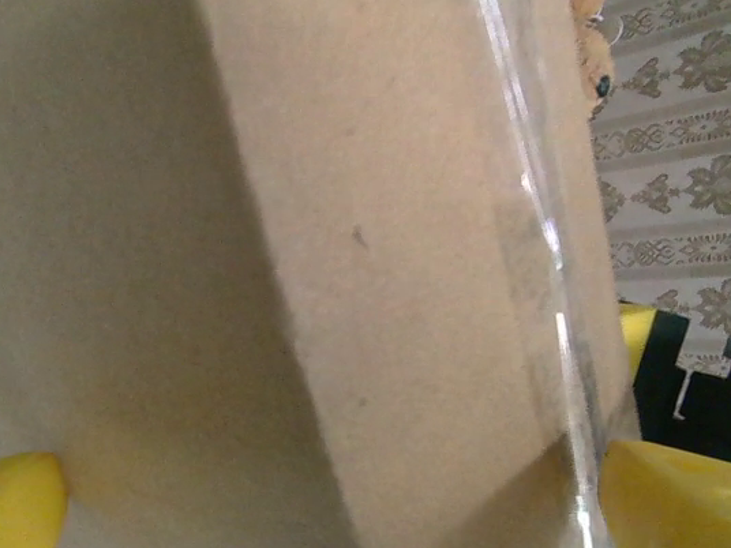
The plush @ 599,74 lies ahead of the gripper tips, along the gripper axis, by three hundred thirty-six millimetres.
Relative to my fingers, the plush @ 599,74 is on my right.
